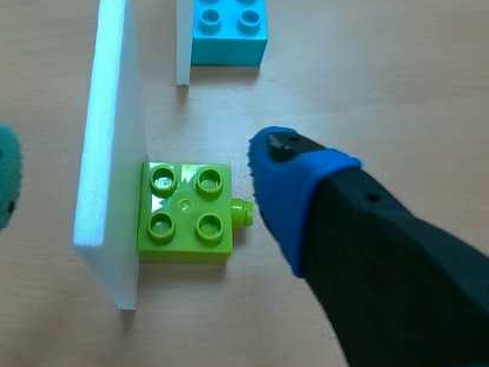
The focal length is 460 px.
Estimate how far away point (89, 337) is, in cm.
16.3
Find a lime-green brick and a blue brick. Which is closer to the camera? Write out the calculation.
Lime-green brick: at (190, 215), depth ≈ 16.1 cm
Blue brick: at (229, 32), depth ≈ 19.0 cm
Comparison: 16.1 < 19.0
Closer: lime-green brick
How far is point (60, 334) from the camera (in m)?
0.16
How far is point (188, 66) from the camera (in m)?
0.19
